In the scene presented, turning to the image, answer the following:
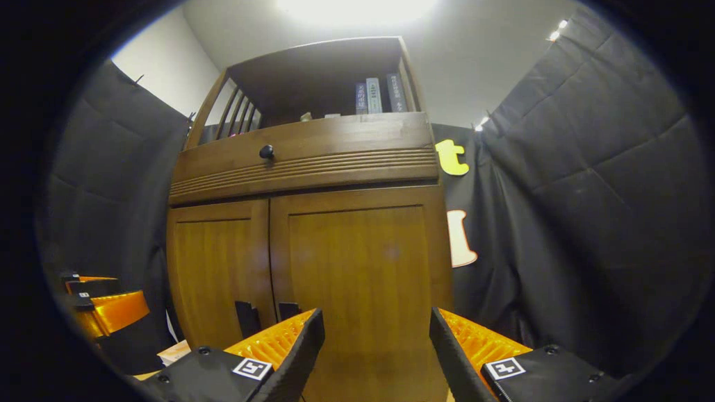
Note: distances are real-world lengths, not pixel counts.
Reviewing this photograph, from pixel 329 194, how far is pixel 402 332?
10.07 inches

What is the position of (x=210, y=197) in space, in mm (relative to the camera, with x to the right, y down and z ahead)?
(-269, -13, 348)

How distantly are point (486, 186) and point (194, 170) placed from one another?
125.0cm

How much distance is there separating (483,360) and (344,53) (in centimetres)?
78.1

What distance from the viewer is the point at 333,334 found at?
27.6cm

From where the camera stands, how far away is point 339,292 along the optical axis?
0.957 ft

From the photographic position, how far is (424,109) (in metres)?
0.379

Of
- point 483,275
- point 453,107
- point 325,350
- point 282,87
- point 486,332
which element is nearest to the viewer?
point 486,332

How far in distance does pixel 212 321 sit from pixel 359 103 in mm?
658

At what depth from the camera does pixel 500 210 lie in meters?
0.953

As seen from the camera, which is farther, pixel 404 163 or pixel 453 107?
pixel 453 107

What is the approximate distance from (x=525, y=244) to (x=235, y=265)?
1011mm

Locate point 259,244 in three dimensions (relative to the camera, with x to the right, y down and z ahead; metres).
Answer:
(-0.154, 0.073, 0.320)

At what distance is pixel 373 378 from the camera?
250mm

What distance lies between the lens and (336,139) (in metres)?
0.358

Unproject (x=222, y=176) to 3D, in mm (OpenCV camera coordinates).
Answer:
(-249, -56, 358)

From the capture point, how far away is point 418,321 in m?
0.268

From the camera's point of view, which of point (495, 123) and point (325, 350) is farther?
point (495, 123)

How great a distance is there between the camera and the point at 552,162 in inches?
23.36

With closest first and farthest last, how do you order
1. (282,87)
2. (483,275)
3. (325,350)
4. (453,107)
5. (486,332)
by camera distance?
(486,332) → (325,350) → (282,87) → (483,275) → (453,107)

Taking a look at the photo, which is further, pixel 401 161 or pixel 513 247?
pixel 513 247

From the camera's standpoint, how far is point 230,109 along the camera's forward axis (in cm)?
60.4

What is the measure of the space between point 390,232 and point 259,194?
0.221m
